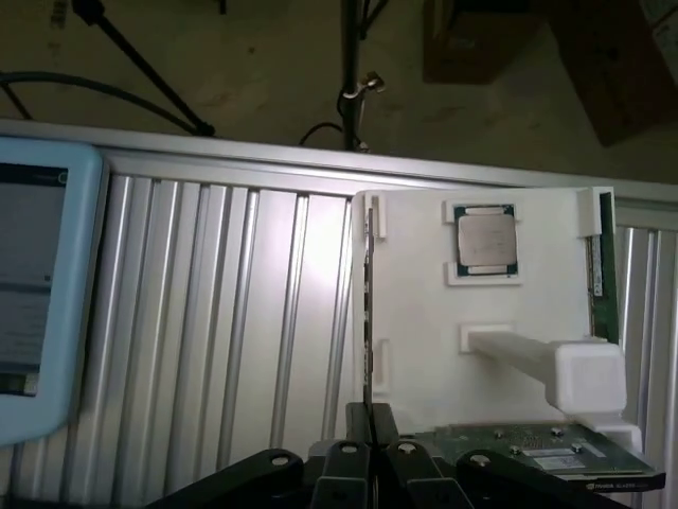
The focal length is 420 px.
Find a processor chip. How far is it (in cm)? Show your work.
Position in the image: (485, 227)
Edge pixels: (484, 206), (487, 275)
Apparent span = sqrt((487 - 484)^2 + (275 - 206)^2) = 69 px
Real span: about 5.2 cm
Distance from the camera = focal length * real span / apparent span = 420 * 5.2 / 69 = 31.7 cm
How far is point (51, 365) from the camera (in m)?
0.288
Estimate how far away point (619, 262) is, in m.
0.329
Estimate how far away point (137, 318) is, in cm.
33.2
